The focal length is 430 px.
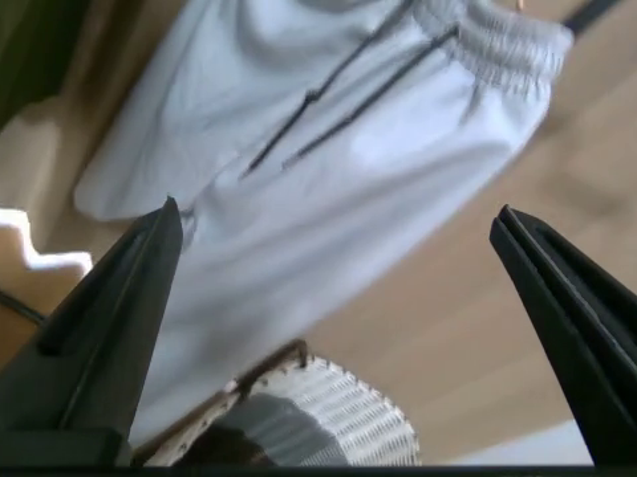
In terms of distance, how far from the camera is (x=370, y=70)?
40.2 centimetres

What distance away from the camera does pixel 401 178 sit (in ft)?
1.284

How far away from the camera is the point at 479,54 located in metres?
0.358

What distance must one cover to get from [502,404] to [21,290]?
42.63 inches

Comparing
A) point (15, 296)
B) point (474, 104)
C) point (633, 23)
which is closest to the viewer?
point (474, 104)

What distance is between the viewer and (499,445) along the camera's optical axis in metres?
1.090

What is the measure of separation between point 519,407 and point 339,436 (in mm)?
480

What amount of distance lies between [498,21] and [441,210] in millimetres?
161

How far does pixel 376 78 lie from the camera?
401 mm

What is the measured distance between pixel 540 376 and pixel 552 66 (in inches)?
31.55

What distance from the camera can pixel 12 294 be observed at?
2.718 ft

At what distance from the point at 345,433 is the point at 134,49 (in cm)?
75.0

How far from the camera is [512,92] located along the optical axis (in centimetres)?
34.7

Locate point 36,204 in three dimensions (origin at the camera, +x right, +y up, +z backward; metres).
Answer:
(-0.614, 0.074, -0.915)

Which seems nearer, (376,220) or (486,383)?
(376,220)

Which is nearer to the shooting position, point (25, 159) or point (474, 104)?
point (474, 104)

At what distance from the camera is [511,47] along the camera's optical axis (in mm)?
339

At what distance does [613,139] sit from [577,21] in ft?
0.713

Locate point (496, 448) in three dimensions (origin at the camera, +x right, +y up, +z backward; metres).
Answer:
(0.448, -0.530, -1.091)

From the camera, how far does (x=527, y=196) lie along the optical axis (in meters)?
0.757

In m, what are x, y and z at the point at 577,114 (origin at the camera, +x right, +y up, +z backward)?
(0.397, 0.190, -0.667)

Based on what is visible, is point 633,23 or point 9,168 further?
point 9,168

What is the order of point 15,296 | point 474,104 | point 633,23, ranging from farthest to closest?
point 15,296 > point 633,23 > point 474,104
